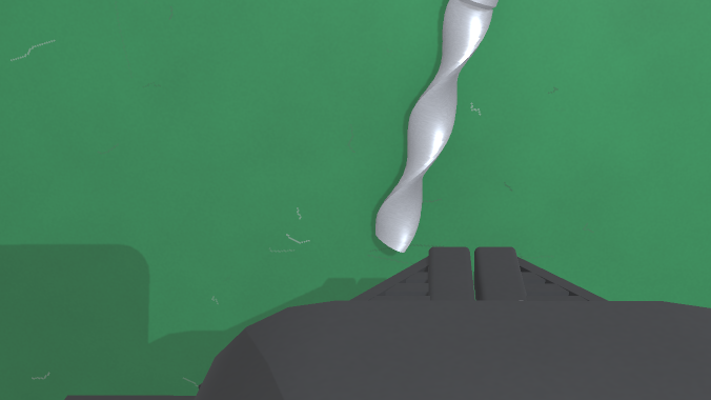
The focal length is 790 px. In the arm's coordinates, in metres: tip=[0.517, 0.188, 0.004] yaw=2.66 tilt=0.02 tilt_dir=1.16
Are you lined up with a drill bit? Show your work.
Drill bit: at (458, 45)
Spot straight below the gripper: (458, 145)
Offset right in the picture ≈ -0.001 m
Offset up in the picture ≈ 0.028 m
Picture right, in the arm's axes = (cos(yaw), sin(yaw)) = (cos(2.66), sin(2.66)) = (-0.886, 0.463)
Picture up, in the arm's axes = (-sin(yaw), cos(yaw)) = (-0.463, -0.886)
Move = offset right * picture right + offset up * picture up = -0.001 * (-0.886, 0.463) + 0.028 * (-0.463, -0.886) = (-0.012, -0.025) m
New position = tip + move = (0.517, 0.188) + (-0.012, -0.025) = (0.505, 0.163) m
Length of the move = sqrt((-0.012)^2 + (-0.025)^2) = 0.028 m
Lined up (within 0.02 m)? 0.028 >= 0.02, so no
